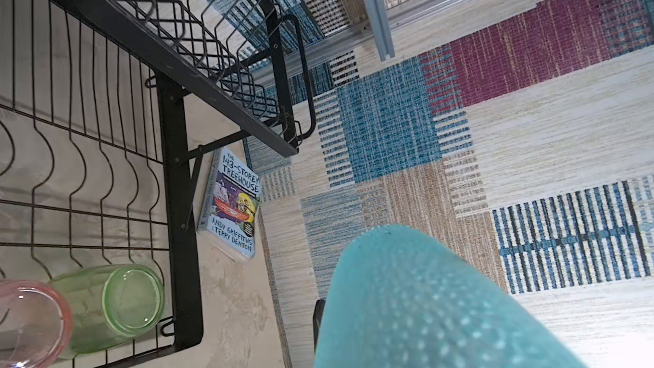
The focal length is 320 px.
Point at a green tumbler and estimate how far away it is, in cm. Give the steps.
Pixel: (113, 296)
Edge pixels: (100, 266), (117, 344)
Size in the image = √((117 − 100)² + (344 − 266)²) = 80 px
Actual size ≈ 6.9 cm
Depth = focal length × actual size ÷ size in the image = 320 × 6.9 ÷ 80 = 27.6 cm
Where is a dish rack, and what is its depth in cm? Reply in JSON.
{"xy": [42, 53], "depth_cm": 37.2}
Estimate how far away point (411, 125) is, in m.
0.704
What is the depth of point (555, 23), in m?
0.606
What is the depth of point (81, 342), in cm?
29.8
